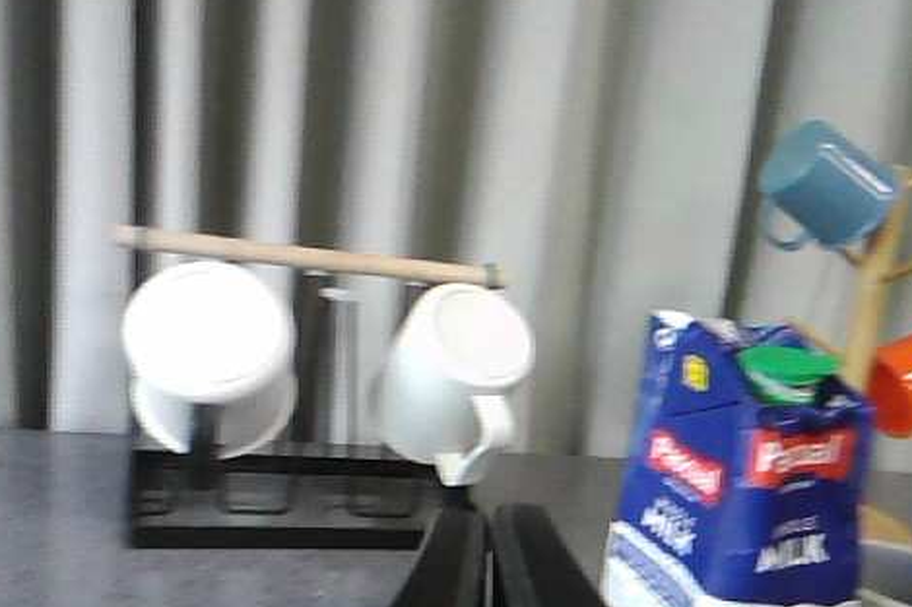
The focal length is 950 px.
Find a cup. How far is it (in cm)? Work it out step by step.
Pixel: (817, 175)
Edge pixels: (767, 161), (871, 232)
Apparent span = sqrt((871 - 767)**2 + (232 - 161)**2) = 126 px
Real span ~ 9.0 cm
Depth = focal length * real span / apparent span = 950 * 9.0 / 126 = 67.9 cm
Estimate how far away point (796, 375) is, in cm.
34.0
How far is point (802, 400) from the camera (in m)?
0.338
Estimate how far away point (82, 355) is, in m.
0.693
